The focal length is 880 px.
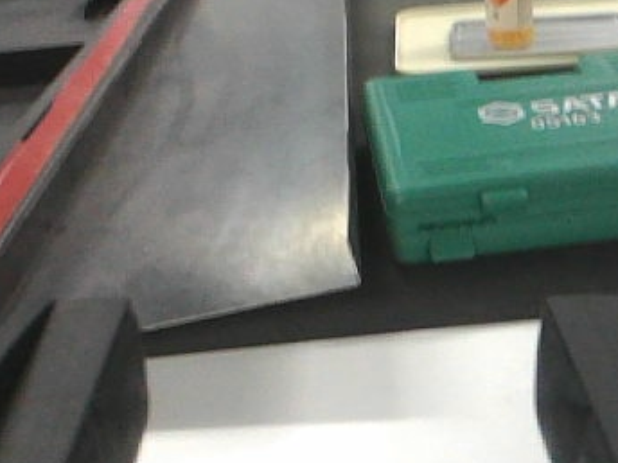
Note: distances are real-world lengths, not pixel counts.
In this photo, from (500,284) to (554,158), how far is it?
113 millimetres

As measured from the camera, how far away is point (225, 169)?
887mm

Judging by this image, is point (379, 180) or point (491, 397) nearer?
point (491, 397)

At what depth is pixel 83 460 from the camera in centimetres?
9.8

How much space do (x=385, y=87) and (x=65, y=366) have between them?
0.82 meters

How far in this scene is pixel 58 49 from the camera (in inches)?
61.48

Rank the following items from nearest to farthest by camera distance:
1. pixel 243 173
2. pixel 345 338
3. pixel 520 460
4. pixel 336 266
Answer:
pixel 520 460 → pixel 336 266 → pixel 345 338 → pixel 243 173

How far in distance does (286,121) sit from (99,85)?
366 millimetres

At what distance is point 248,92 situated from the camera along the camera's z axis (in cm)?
106.8

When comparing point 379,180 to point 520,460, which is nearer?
point 520,460

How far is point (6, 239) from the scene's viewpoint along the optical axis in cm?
79.0

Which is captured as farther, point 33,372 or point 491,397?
point 491,397

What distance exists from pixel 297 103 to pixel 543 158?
354 mm

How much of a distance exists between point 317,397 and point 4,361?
59.1cm

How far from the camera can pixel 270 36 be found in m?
1.24

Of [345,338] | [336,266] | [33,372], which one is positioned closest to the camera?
[33,372]

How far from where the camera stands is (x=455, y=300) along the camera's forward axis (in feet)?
2.43

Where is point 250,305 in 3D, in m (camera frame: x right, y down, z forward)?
(-0.042, 0.054, 0.663)

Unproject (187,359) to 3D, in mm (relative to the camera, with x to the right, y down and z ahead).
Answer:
(-98, 103, 746)

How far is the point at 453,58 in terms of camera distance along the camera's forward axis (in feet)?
3.72

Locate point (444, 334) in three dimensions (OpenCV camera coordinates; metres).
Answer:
(0.110, 0.083, 0.729)

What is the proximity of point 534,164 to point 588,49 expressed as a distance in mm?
442

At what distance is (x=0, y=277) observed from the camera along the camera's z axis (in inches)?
29.81
